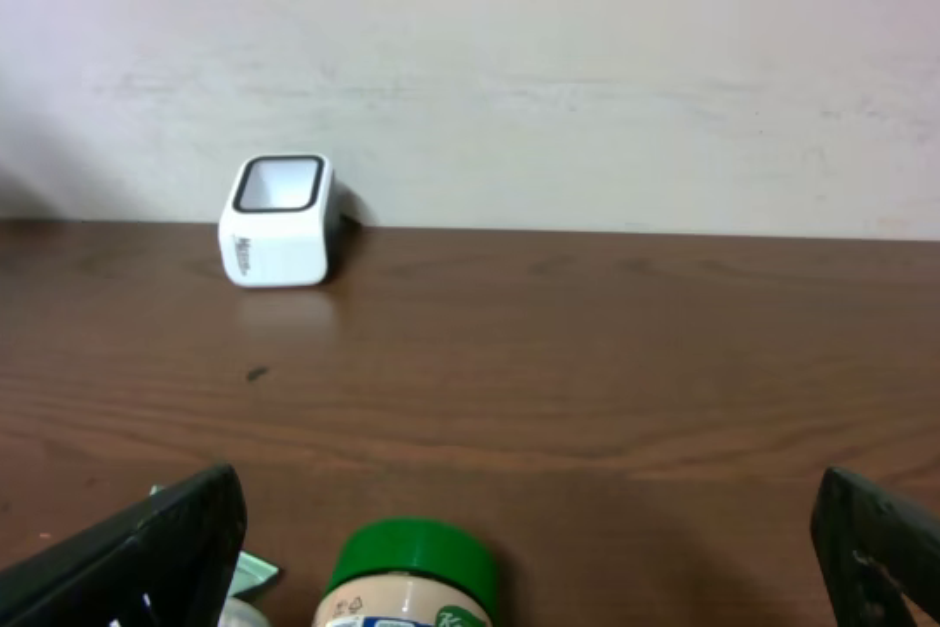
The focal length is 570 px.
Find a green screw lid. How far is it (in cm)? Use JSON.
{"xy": [413, 546], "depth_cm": 20.5}
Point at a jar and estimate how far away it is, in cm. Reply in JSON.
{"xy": [413, 580], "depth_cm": 19.4}
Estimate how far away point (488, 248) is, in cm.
58.6
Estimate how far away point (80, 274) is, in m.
0.523
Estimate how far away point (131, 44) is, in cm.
54.5
